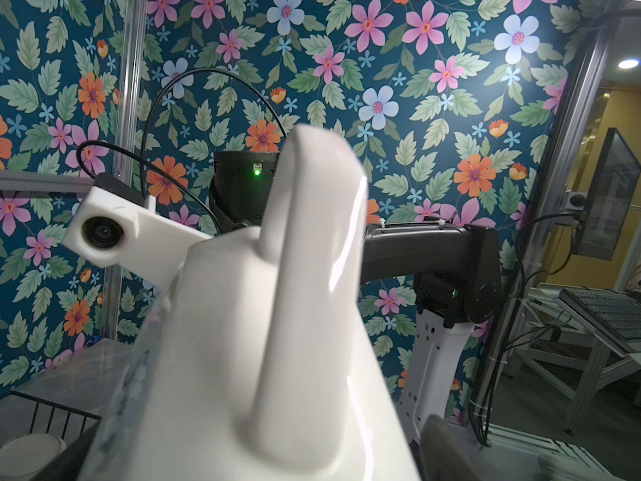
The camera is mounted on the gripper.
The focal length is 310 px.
(1) For the fingertips to meet the handle located at (313, 217), what sideways, vertical and forward/back shift is required (m)? A rough figure will do.
Solution: 0.01 right, 0.07 up and 0.00 back
